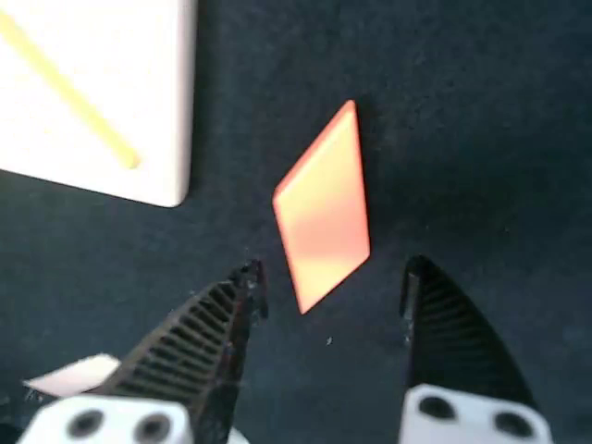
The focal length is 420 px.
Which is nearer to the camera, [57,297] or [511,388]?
[511,388]

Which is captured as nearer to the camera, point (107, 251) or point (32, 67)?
point (32, 67)

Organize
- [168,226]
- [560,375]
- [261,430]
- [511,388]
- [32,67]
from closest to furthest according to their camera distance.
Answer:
[511,388] < [32,67] < [168,226] < [560,375] < [261,430]

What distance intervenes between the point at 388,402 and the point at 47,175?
16.5 cm

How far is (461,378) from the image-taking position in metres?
0.082

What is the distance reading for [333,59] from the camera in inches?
4.30

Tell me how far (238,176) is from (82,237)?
2.66 inches

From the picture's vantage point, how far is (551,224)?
0.428 ft

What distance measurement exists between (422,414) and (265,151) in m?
0.084

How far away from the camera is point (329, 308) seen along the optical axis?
0.163m

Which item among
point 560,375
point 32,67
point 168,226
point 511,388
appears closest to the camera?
point 511,388

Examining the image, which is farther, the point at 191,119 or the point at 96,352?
the point at 96,352

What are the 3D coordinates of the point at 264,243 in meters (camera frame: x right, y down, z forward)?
(-0.015, 0.008, 0.147)

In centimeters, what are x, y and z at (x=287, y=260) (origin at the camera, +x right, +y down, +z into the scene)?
(-0.7, 1.4, 15.0)

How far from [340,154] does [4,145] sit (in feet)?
0.341

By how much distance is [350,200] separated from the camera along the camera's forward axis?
0.128 metres

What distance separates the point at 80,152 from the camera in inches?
4.99

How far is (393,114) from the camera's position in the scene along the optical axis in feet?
0.380

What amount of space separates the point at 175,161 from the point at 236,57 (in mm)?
36

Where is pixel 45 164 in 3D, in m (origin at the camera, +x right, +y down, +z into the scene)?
(-0.081, -0.018, 0.130)

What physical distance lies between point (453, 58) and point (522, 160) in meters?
0.037

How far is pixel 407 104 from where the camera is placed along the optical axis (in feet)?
0.373

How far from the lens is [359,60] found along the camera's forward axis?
0.356ft
